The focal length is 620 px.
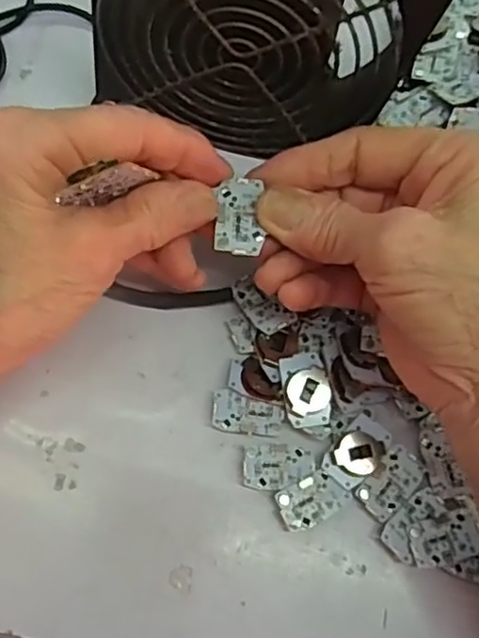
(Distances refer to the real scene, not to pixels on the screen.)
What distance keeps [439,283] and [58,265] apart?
4.56 inches

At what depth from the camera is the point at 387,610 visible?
251mm

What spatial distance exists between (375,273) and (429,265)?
0.016 metres

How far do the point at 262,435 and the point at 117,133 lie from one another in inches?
5.15

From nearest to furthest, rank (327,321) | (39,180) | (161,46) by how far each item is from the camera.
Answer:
1. (39,180)
2. (161,46)
3. (327,321)

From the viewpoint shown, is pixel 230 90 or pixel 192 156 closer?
pixel 192 156

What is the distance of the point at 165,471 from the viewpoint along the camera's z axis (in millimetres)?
248

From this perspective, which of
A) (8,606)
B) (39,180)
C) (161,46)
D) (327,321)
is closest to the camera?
(39,180)

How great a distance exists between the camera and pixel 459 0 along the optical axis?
345mm

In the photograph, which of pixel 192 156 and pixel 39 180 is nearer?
pixel 39 180

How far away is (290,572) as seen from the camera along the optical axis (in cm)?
24.8

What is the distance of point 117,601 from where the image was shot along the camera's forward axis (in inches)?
9.09

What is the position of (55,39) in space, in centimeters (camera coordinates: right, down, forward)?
(-9.5, -14.1, 31.2)

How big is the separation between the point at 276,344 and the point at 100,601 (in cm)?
12.4

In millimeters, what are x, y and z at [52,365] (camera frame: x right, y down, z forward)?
(-80, 20, 254)

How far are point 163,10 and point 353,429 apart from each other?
0.581 ft

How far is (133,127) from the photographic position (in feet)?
0.681

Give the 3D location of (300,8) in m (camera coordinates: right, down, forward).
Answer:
(0.018, -0.103, 0.221)

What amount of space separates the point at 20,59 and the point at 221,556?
0.811 ft

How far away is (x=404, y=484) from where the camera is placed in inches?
10.35

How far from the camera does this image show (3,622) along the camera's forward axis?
0.221 metres

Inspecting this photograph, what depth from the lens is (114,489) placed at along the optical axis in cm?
24.4

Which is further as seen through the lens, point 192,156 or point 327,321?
point 327,321
